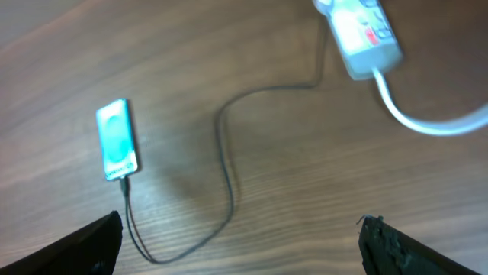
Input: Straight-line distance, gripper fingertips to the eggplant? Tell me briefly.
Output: No eggplant in view, so I can't say.
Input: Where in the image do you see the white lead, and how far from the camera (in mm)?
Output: (428, 128), 316 mm
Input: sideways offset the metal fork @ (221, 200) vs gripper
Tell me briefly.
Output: I'd need a view that shows the metal fork, and this one doesn't.
